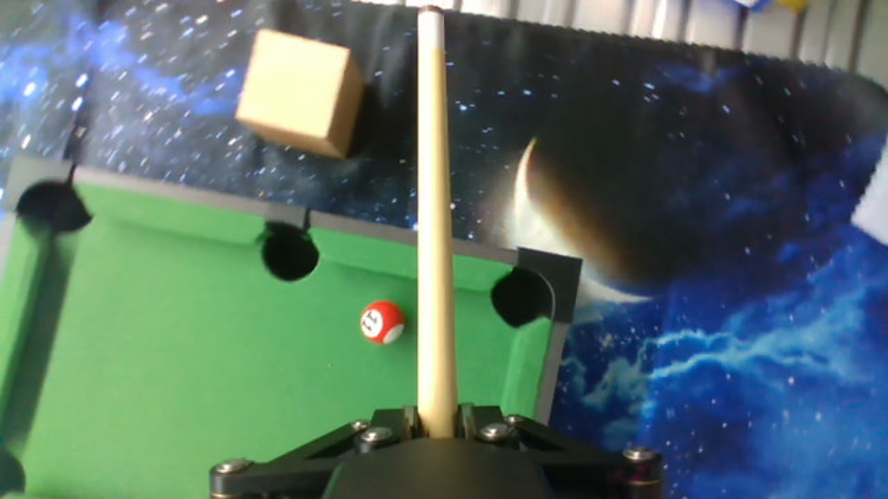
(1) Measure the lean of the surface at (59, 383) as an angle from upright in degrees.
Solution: 89°
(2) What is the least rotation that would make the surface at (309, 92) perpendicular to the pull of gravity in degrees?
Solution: 1°
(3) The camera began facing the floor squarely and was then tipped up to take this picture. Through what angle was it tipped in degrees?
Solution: 5°
